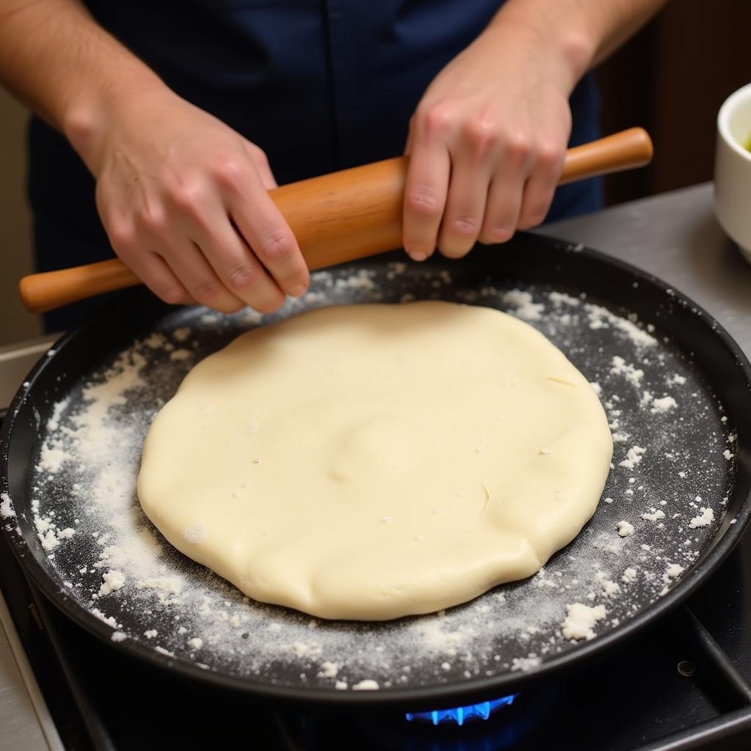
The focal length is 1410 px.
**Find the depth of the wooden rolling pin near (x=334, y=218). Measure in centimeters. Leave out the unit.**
88.1

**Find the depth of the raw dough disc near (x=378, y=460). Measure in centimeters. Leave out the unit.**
81.6

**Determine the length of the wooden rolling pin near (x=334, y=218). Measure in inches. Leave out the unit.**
16.0

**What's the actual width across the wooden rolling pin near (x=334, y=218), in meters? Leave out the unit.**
0.052

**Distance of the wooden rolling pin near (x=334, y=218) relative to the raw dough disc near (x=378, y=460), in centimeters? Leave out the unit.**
16.3

